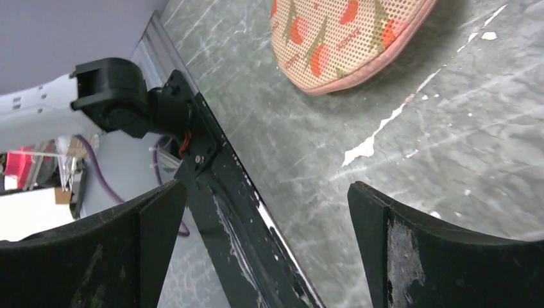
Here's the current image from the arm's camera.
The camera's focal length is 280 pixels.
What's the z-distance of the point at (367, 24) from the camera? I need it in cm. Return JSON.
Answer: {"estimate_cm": 21.6}
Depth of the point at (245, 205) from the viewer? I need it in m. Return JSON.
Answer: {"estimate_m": 0.346}
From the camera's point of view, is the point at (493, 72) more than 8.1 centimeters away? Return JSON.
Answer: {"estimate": true}
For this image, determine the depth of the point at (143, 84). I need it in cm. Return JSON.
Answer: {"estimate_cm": 36.2}
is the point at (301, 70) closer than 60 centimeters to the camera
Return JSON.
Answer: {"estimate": true}
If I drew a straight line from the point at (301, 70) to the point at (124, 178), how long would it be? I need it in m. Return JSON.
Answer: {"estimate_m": 0.480}
